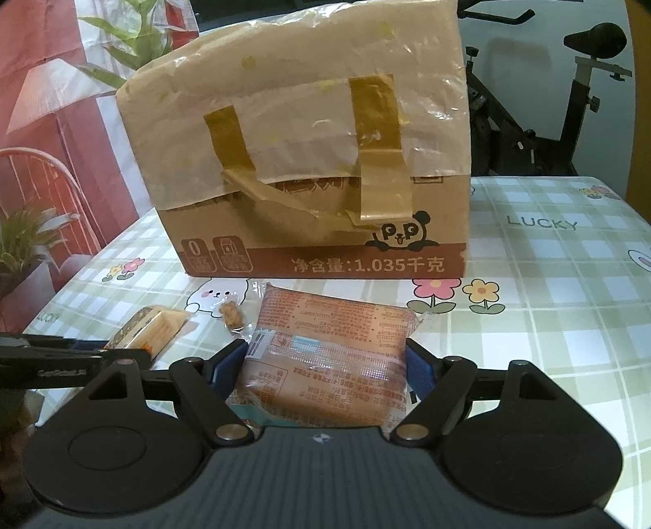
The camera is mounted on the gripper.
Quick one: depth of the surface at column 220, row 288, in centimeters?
30.1 cm from the camera.
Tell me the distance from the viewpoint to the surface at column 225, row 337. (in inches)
Roughly 9.5 in from the viewpoint.
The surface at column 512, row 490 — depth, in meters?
0.034 m, roughly.
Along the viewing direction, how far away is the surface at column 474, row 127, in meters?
1.059 m.
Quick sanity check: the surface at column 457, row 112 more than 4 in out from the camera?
Yes.
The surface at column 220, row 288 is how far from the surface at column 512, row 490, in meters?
Straight line: 0.302 m.
